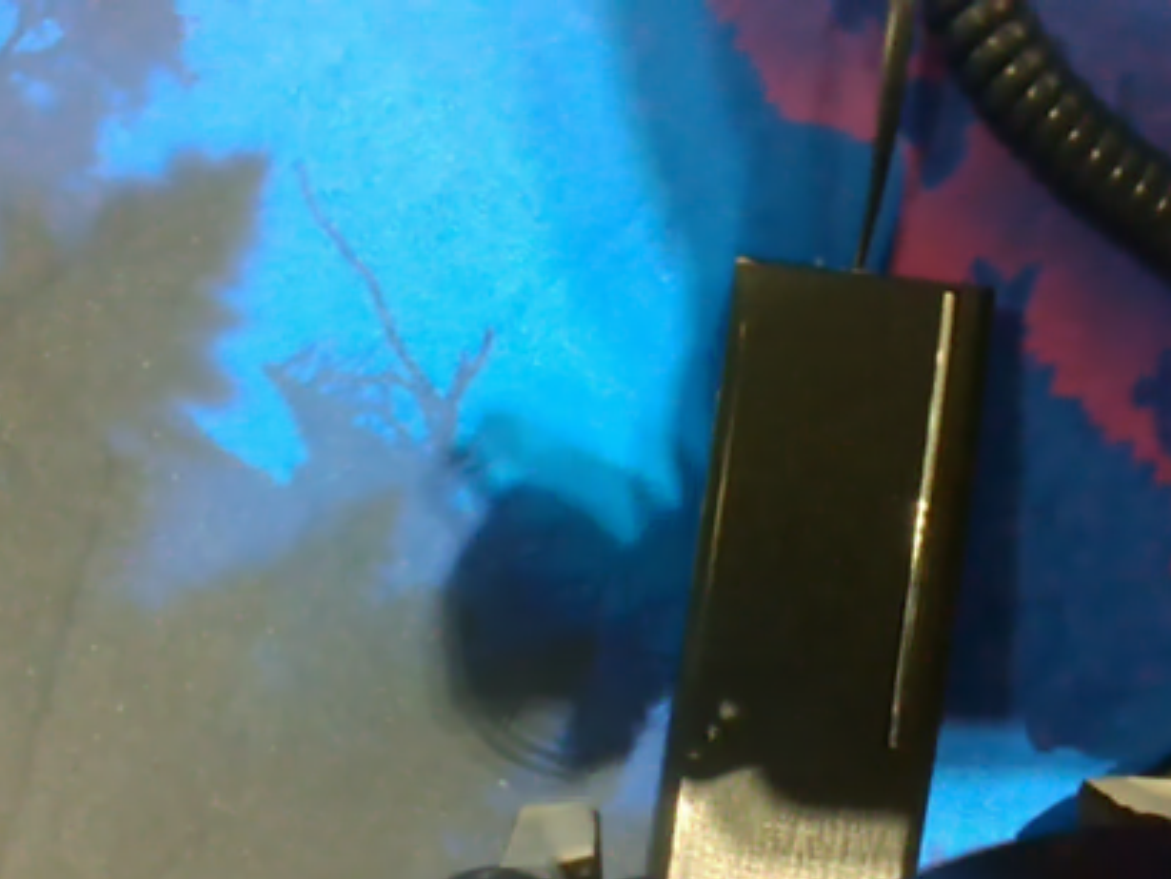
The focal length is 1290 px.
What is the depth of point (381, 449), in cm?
24.9
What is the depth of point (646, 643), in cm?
25.1
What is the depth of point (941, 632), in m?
0.221
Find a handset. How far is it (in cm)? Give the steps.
Position in the image: (823, 572)
Edge pixels: (695, 580), (950, 616)
Apparent span = sqrt((950 - 695)^2 + (616 - 580)^2) = 258 px
Actual span ≈ 4.4 cm
Depth = focal length * actual span / apparent span = 1290 * 4.4 / 258 = 22.0 cm
